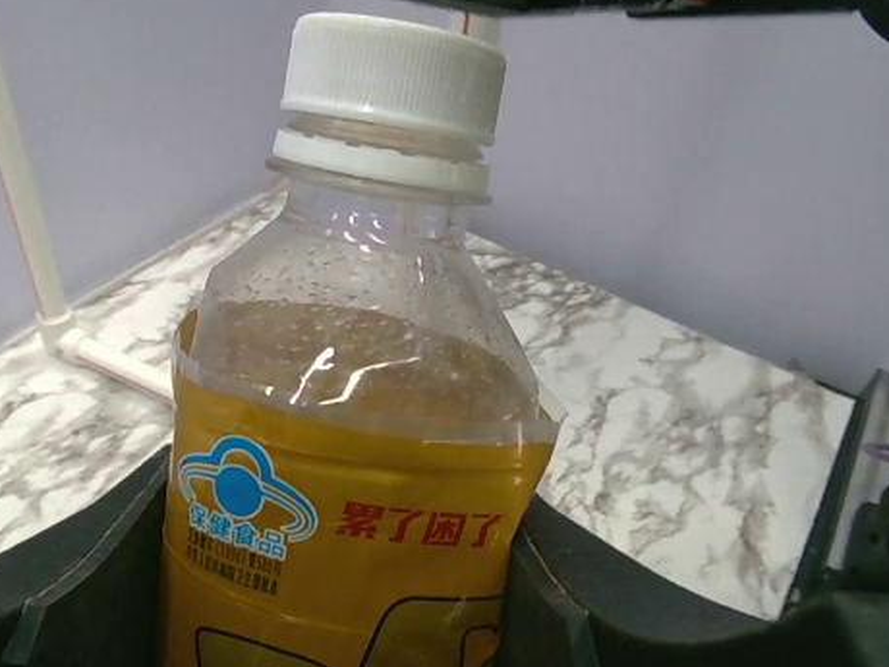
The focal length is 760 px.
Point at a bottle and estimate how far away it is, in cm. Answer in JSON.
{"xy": [364, 435], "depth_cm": 8.9}
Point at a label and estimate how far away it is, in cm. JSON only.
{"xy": [339, 555], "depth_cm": 9.4}
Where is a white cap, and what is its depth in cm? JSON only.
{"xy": [364, 68], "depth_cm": 9.4}
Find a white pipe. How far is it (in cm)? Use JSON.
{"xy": [20, 178], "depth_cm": 62.0}
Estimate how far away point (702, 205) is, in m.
0.824
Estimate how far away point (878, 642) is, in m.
0.033
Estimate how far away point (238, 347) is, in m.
0.095
